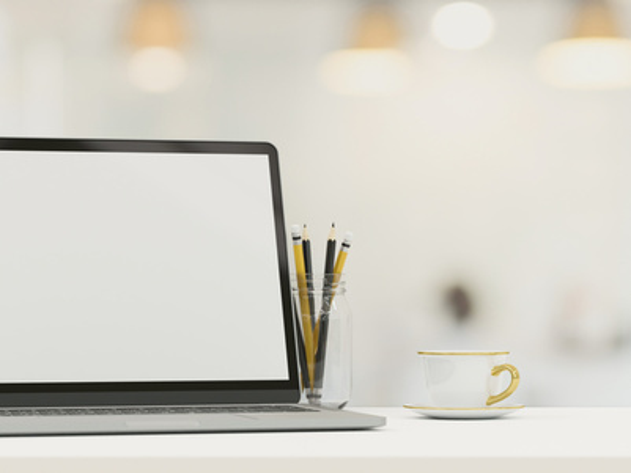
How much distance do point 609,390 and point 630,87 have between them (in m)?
0.37

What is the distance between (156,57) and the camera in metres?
1.56

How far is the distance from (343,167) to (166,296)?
0.92 feet

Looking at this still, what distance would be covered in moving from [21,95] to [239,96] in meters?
0.26

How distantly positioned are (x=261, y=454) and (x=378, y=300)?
609 mm

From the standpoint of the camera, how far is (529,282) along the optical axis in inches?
61.1

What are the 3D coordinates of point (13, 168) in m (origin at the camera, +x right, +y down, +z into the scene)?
(-0.33, -0.07, 1.44)

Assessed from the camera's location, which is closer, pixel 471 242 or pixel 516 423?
pixel 516 423

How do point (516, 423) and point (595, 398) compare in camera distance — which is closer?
point (516, 423)

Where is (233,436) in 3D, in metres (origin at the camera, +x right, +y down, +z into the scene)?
(-0.07, 0.17, 1.10)

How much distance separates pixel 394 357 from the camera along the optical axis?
1.55 meters

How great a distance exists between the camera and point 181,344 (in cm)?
141

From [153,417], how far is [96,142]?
0.41 metres

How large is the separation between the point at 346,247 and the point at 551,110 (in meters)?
0.31

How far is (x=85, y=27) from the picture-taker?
1563 mm

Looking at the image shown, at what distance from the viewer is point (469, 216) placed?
1.56 metres

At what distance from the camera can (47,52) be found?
5.12 feet

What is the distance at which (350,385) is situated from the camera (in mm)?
1436

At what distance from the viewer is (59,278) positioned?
1.41 m

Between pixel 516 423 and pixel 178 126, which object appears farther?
pixel 178 126

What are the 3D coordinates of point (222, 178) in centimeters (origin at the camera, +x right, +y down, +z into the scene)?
(-10, -7, 148)
